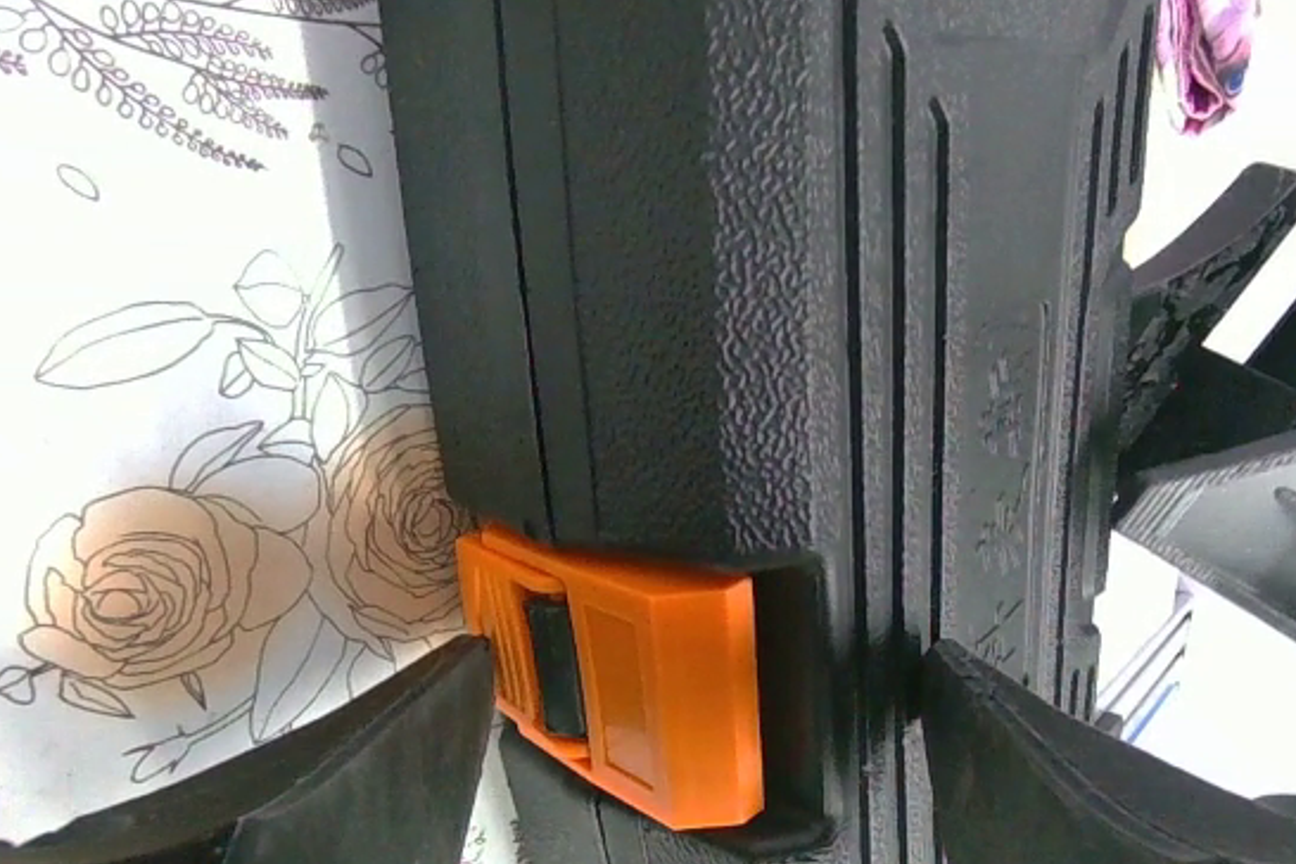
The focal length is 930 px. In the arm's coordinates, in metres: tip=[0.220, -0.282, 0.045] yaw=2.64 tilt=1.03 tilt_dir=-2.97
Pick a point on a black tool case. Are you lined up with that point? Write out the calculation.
Black tool case: at (774, 281)
Going straight down, the gripper lands at: (701, 656)
Gap right in the image ~ -0.020 m (as if seen from straight overhead; perspective puts the point's pixel right of the landing spot)
Gap up in the image ~ 0.060 m
Image right, in the arm's axes = (cos(yaw), sin(yaw)) = (cos(2.64), sin(2.64)) = (-0.877, 0.481)
Image up, in the arm's axes = (-sin(yaw), cos(yaw)) = (-0.481, -0.877)
Move = gap right * image right + gap up * image up = -0.020 * (-0.877, 0.481) + 0.060 * (-0.481, -0.877) = (-0.011, -0.062) m
Goal = tip + move = (0.220, -0.282) + (-0.011, -0.062) = (0.209, -0.344) m
Distance to move = sqrt((-0.011)**2 + (-0.062)**2) = 0.063 m
Lined up (within 0.02 m)? 0.063 >= 0.02, so no
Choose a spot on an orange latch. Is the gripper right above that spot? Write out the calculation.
Orange latch: at (627, 658)
Going straight down, the gripper lands at: (701, 656)
Gap right in the image ~ -0.030 m
Gap up in the image ~ 0.015 m
Image right, in the arm's axes = (cos(yaw), sin(yaw)) = (cos(2.64), sin(2.64)) = (-0.877, 0.481)
Image up, in the arm's axes = (-sin(yaw), cos(yaw)) = (-0.481, -0.877)
Move = gap right * image right + gap up * image up = -0.030 * (-0.877, 0.481) + 0.015 * (-0.481, -0.877) = (0.019, -0.028) m
Goal = tip + move = (0.220, -0.282) + (0.019, -0.028) = (0.239, -0.310) m
Distance to move = sqrt(0.019**2 + (-0.028)**2) = 0.034 m
Lined up (within 0.02 m)? 0.034 >= 0.02, so no
